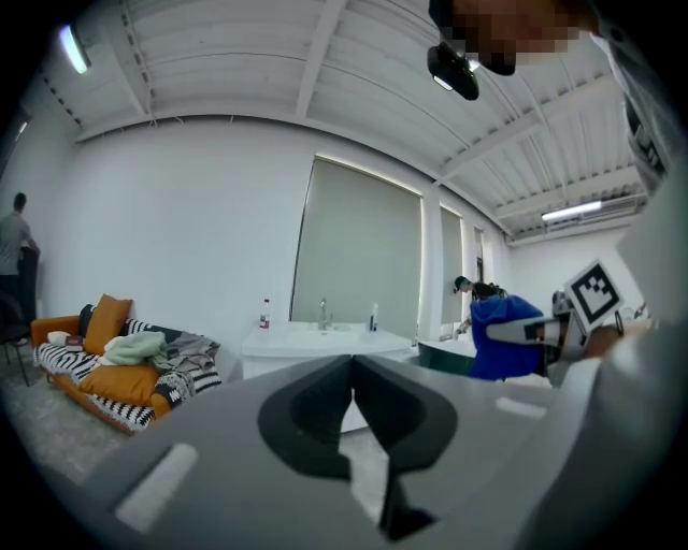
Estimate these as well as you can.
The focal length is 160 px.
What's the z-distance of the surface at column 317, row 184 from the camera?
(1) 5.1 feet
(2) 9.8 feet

(1) 5.1 feet

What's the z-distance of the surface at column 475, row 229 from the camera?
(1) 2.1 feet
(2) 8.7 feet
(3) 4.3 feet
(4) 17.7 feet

(2) 8.7 feet

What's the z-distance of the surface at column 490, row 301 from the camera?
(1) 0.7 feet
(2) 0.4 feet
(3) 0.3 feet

(1) 0.7 feet

